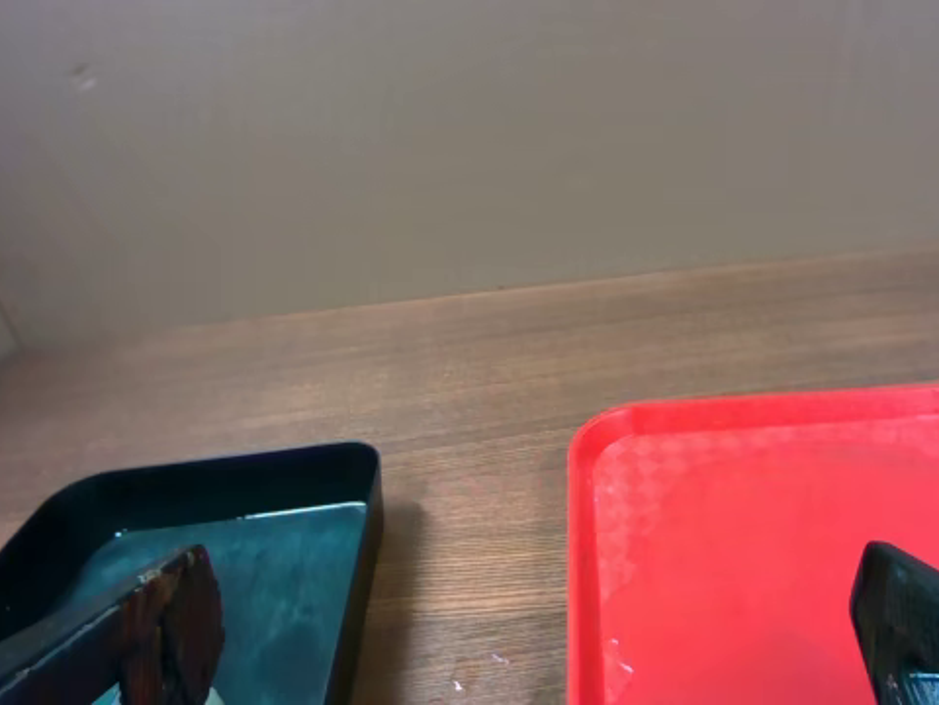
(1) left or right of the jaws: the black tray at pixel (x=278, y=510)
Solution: left
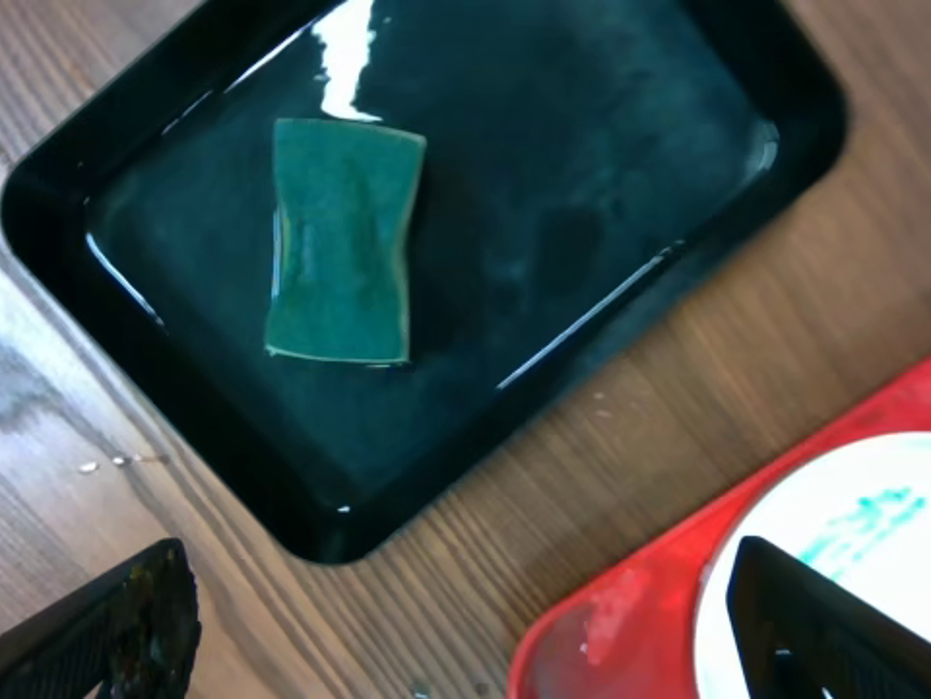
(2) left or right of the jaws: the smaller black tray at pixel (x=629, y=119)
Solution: right
